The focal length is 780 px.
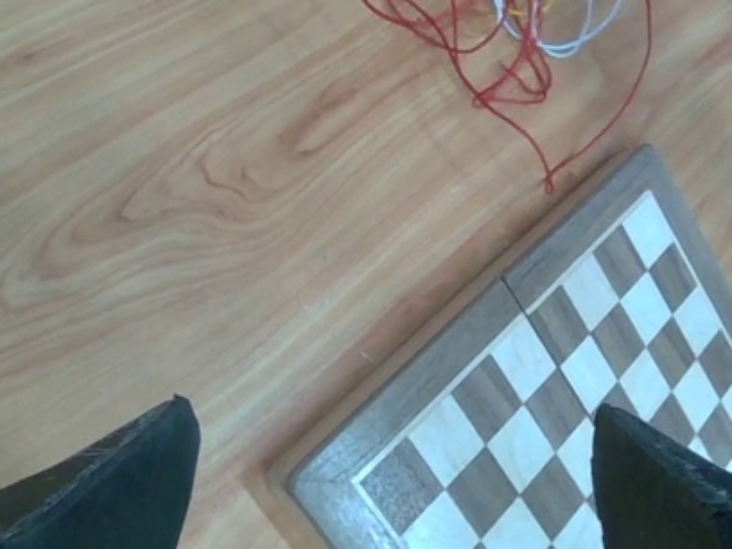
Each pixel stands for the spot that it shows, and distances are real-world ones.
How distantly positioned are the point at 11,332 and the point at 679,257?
344 mm

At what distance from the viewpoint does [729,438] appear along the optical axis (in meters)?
0.435

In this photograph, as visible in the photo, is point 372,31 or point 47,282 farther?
point 372,31

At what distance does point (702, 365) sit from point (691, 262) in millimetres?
59

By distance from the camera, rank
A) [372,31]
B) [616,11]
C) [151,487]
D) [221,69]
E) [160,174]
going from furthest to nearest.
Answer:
[616,11] → [372,31] → [221,69] → [160,174] → [151,487]

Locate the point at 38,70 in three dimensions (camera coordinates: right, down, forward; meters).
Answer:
(-0.125, -0.078, 0.307)

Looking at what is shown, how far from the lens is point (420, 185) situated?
1.271 feet

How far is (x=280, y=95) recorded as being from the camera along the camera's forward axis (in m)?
0.357

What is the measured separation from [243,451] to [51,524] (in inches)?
9.42

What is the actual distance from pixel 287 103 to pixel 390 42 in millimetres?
69

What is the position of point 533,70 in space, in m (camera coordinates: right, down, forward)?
(0.094, -0.113, 0.437)

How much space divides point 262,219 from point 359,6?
0.122 metres

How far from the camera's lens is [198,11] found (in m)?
0.344

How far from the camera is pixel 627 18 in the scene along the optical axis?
48.5 centimetres

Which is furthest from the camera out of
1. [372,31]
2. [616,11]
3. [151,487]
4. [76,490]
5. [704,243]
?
[616,11]

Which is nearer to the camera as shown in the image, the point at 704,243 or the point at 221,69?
the point at 221,69

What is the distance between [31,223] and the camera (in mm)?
297

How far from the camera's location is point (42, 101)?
30.6cm

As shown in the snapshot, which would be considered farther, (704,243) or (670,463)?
(704,243)

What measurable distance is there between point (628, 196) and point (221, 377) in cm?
24.3

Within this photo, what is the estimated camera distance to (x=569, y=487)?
1.216ft

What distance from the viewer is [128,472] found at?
110 millimetres

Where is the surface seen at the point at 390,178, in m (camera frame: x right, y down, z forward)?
(0.012, -0.046, 0.379)
